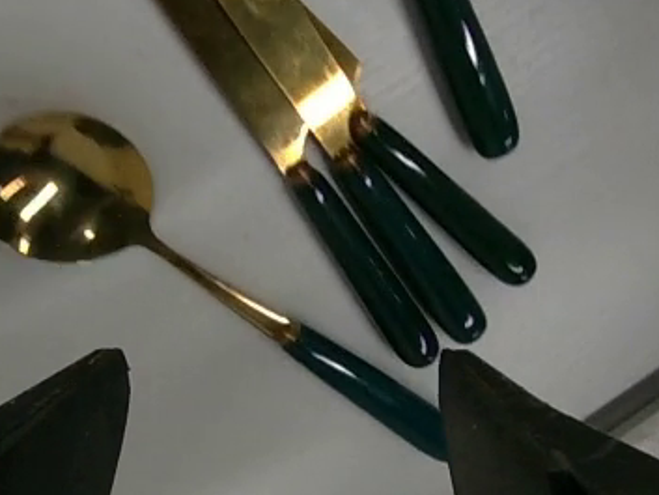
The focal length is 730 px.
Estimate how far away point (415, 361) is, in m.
0.242
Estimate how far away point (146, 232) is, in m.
0.200
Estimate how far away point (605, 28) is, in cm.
21.6
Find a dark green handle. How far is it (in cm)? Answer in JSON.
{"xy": [463, 55], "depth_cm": 19.7}
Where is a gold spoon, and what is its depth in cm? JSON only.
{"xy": [62, 185], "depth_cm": 18.2}
